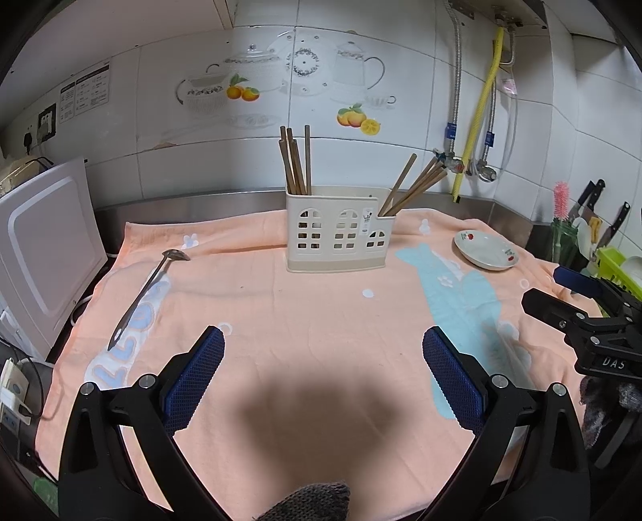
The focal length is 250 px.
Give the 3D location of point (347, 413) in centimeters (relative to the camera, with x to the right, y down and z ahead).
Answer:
(2.6, 16.3, 22.4)

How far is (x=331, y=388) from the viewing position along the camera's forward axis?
0.825 feet

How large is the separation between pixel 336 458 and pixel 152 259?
1.529 ft

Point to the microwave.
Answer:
(43, 249)

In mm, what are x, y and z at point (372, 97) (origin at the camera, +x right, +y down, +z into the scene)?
(106, -344, 440)

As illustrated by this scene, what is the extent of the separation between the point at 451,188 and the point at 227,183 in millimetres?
570

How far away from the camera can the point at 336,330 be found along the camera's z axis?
32.9cm

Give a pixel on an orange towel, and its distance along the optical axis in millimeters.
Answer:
(321, 313), 357 millimeters

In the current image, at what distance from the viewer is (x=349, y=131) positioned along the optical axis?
47.3cm

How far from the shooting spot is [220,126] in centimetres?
40.5

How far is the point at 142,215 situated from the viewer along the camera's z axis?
0.423 metres

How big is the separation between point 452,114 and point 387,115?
19.3cm

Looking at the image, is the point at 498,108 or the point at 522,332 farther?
the point at 498,108

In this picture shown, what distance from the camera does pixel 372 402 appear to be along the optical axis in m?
0.235

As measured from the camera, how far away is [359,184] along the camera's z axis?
0.543 meters

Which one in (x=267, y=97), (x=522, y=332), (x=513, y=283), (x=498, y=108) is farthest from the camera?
(x=498, y=108)

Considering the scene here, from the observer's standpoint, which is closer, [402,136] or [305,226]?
[305,226]

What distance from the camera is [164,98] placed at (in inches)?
13.23

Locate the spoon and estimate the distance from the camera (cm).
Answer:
(147, 290), 33.1 cm

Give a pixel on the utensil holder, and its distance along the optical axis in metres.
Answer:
(335, 237), 0.417 metres

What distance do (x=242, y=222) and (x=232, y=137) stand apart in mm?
176
